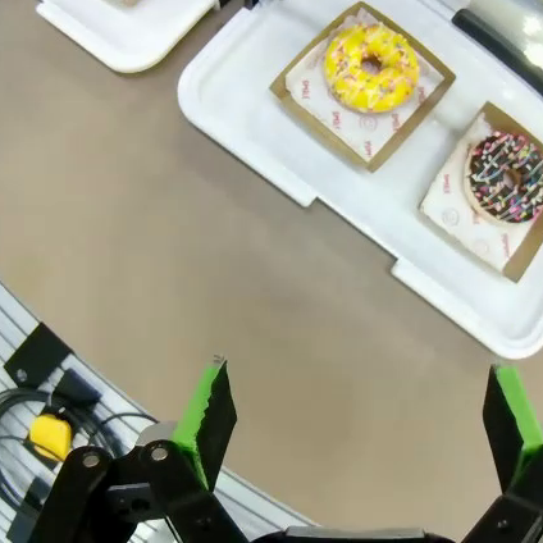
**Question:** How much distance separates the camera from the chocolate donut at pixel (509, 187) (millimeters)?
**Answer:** That's 429 mm.

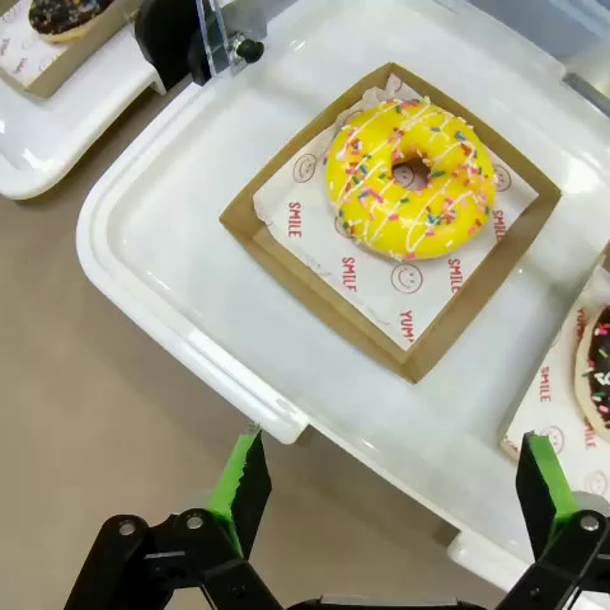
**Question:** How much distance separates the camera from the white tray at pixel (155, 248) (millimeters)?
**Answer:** That's 238 mm.

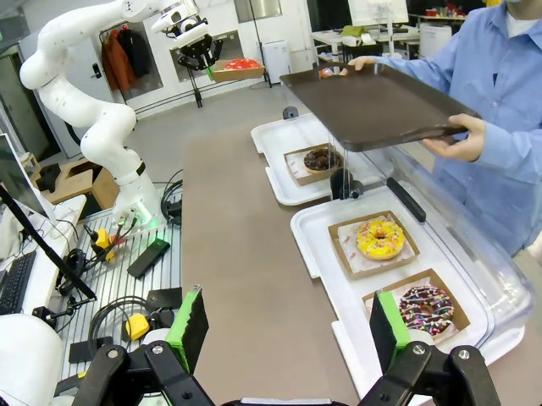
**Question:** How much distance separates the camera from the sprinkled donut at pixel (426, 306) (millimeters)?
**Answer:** That's 428 mm.

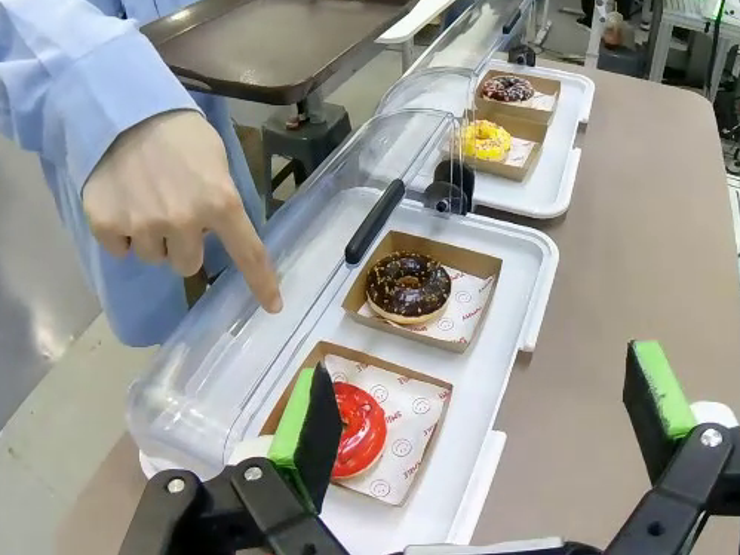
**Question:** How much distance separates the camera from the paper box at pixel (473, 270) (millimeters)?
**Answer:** That's 618 mm.

